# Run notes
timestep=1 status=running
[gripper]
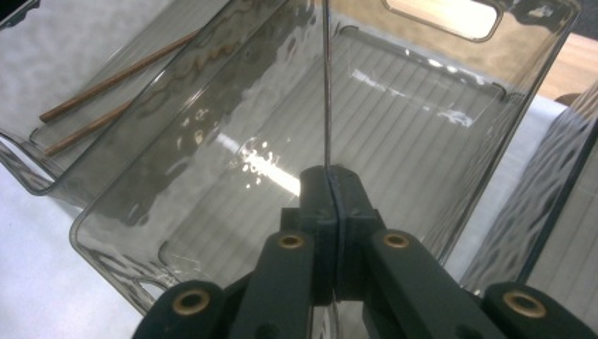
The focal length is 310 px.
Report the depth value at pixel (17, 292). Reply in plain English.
I'd estimate 22.4 cm.
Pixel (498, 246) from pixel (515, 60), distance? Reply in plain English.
Just about 13.9 cm.
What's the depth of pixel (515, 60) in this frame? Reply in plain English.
I'd say 21.7 cm.
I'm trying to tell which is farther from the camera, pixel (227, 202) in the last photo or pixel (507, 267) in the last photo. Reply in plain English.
It would be pixel (227, 202) in the last photo.
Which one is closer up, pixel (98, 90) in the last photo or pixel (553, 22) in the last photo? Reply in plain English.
I'd say pixel (553, 22) in the last photo.
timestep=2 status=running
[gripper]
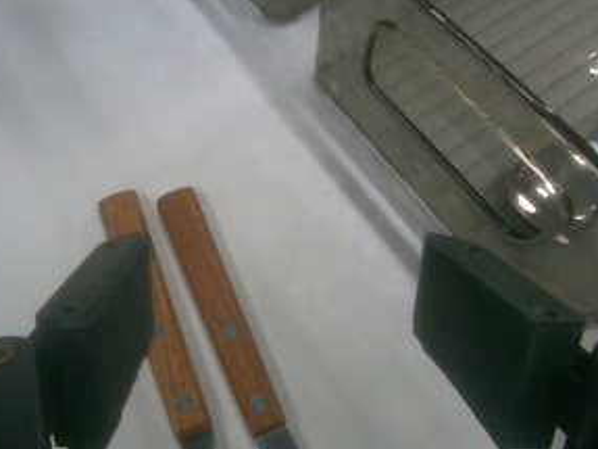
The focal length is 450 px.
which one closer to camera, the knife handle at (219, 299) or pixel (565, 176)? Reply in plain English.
Should be pixel (565, 176).
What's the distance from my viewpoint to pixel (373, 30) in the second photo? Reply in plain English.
About 15.7 cm from the camera.
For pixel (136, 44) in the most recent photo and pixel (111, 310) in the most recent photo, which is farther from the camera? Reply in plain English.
Pixel (136, 44) in the most recent photo is farther.
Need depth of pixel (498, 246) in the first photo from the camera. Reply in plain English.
16.4 cm from the camera.
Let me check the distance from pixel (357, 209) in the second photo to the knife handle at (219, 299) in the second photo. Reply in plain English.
Straight line: 6.9 cm.
